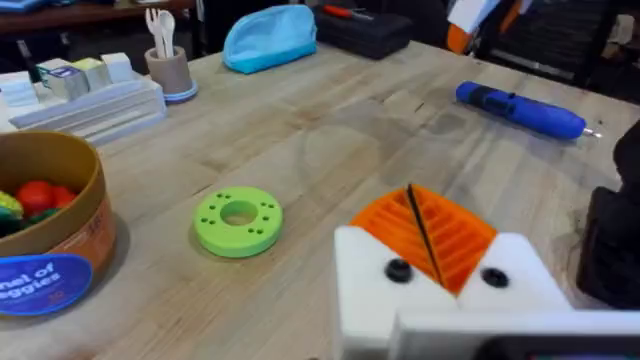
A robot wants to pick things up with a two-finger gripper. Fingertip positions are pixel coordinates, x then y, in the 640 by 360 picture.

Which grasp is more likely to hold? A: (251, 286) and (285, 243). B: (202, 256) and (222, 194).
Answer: B

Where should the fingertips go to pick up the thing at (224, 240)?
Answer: [[191, 239], [282, 242]]

